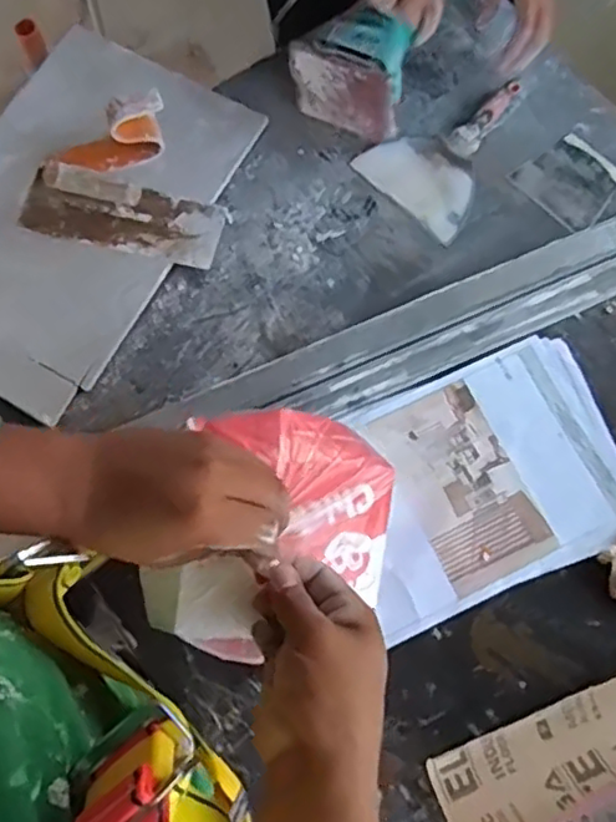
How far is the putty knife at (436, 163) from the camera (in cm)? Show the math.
Edge pixels: (518, 79), (407, 213)
Actual size across the view ~ 20.0 cm
Apparent size = sqrt((518 - 407)**2 + (213 - 79)**2) = 174 px
Focal length ~ 720 px
Depth = focal length * actual size / apparent size = 720 * 20.0 / 174 = 82.8 cm
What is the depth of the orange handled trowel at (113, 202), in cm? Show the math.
Edge pixels: (34, 176), (225, 218)
Actual size across the view ~ 20.9 cm
Apparent size = sqrt((225 - 34)**2 + (218 - 176)**2) = 196 px
Depth = focal length * actual size / apparent size = 720 * 20.9 / 196 = 76.8 cm
